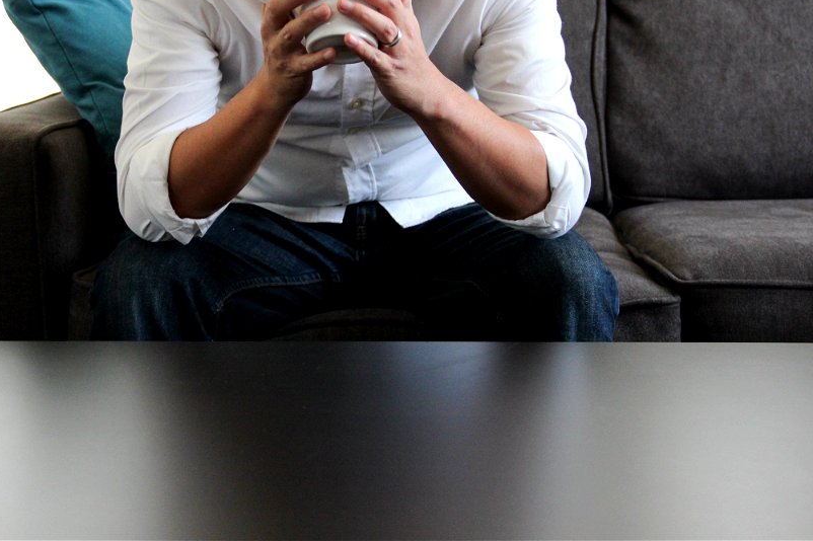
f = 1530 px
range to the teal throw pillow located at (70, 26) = 1.83 metres.
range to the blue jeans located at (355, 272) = 1.70 metres.
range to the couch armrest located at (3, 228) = 1.70 metres.
